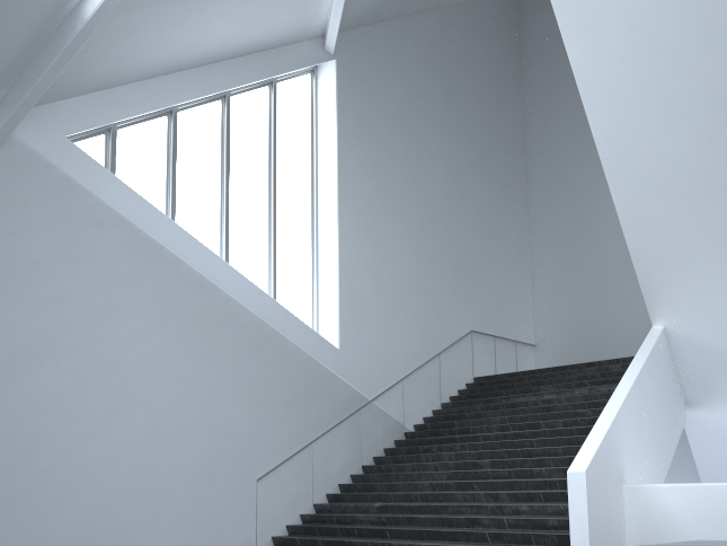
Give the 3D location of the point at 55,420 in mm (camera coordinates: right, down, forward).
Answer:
(-4149, 1989, 13594)

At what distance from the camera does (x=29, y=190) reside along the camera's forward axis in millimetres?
13780

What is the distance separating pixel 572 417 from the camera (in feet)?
57.6

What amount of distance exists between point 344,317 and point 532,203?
933 cm

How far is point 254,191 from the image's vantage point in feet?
60.9

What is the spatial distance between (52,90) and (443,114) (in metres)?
11.5

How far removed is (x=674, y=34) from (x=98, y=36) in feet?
24.5

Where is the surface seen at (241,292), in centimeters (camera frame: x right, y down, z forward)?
(-205, 34, 1698)

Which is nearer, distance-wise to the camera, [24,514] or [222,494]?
[24,514]

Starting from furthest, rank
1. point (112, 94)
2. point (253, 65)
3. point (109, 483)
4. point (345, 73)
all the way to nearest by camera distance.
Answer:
1. point (345, 73)
2. point (253, 65)
3. point (112, 94)
4. point (109, 483)

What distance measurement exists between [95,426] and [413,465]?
20.3ft

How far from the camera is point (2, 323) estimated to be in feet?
43.1

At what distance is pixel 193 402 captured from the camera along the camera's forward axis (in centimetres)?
1573

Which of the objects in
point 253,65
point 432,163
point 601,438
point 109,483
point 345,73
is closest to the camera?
point 601,438

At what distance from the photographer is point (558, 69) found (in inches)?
1047

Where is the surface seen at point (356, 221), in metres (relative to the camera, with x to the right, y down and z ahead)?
(-0.13, -1.02, 20.07)

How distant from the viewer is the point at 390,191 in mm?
21250

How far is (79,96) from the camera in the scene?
48.3 ft

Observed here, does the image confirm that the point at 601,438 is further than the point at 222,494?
No

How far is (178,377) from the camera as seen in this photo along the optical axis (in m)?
15.5

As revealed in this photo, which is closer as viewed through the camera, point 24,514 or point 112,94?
point 24,514

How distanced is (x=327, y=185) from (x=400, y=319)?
327 centimetres

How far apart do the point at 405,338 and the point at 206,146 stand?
607 cm
